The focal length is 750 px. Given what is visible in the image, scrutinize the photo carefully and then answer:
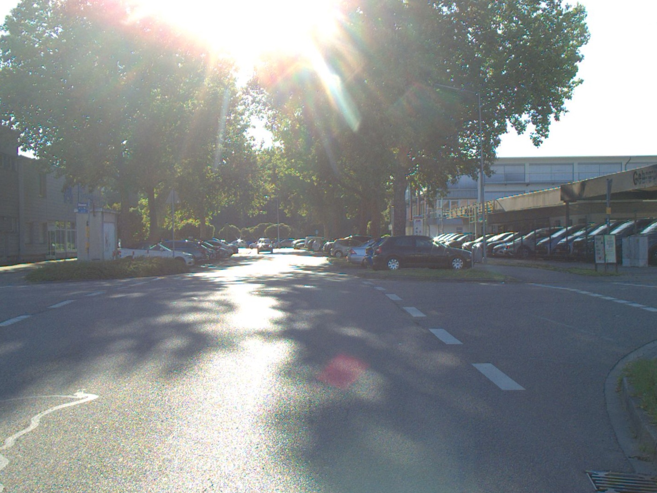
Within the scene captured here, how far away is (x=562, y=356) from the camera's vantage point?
967cm

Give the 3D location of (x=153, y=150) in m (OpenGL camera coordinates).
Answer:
(-10.75, 5.62, -45.61)

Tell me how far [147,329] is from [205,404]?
5.61 m

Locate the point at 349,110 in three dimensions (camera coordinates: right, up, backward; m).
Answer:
(0.96, 5.98, -34.54)

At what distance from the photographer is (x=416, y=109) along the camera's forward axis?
37299 mm

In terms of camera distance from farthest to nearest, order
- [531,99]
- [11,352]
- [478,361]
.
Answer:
1. [531,99]
2. [11,352]
3. [478,361]

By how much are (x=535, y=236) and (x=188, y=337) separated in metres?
33.7

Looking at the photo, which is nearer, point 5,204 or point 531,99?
point 531,99

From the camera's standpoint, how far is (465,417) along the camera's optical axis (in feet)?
21.8

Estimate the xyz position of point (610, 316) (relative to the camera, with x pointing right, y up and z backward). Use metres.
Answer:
(5.15, -1.21, -13.69)

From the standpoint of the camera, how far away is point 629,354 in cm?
980

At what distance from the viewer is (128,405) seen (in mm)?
6860

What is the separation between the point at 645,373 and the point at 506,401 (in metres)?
2.07

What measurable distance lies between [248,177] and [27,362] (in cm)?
7060

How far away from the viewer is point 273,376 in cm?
827

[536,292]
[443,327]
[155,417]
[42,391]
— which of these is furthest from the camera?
[536,292]

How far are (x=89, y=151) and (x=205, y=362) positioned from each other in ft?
110

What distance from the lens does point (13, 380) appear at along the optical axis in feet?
27.4

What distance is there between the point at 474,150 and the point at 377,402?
39.3m

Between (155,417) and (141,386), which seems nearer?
(155,417)

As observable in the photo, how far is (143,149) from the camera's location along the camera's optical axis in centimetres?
4443

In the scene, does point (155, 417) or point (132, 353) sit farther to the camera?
point (132, 353)

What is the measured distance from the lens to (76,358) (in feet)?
31.9
